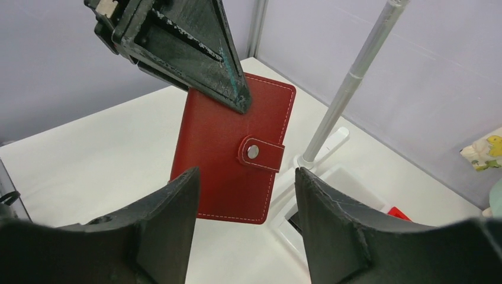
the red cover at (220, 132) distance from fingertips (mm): 38
